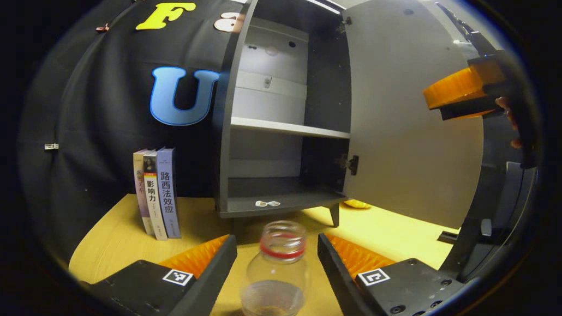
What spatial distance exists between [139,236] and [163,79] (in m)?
0.701

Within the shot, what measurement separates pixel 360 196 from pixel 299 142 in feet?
1.205

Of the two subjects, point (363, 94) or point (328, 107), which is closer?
point (363, 94)

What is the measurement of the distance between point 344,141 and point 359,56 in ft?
1.065

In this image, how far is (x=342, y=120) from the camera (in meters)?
0.529

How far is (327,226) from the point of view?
0.553m

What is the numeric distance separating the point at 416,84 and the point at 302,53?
0.588 metres

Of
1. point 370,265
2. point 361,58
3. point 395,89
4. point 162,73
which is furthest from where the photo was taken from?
point 162,73

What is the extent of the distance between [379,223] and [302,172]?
0.406 meters

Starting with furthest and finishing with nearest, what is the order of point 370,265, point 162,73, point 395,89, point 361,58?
point 162,73, point 361,58, point 395,89, point 370,265

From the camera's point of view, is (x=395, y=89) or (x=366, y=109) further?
(x=366, y=109)

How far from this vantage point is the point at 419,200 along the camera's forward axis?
0.293 meters

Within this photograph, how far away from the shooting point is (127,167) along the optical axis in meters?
0.536

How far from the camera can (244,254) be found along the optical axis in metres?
0.370

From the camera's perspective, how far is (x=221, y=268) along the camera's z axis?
9.5 centimetres

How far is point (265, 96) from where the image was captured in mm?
634

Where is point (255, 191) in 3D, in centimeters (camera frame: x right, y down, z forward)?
(-7.6, 11.4, 51.0)

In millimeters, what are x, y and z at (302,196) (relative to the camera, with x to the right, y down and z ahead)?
(64, 130, 497)

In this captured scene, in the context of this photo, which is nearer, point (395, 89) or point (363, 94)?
point (395, 89)

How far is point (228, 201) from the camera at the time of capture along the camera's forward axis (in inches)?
16.20

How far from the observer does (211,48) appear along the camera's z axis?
0.641 metres

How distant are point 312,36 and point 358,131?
62.5cm

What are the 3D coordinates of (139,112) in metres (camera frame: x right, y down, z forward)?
(-0.597, -0.216, 0.533)
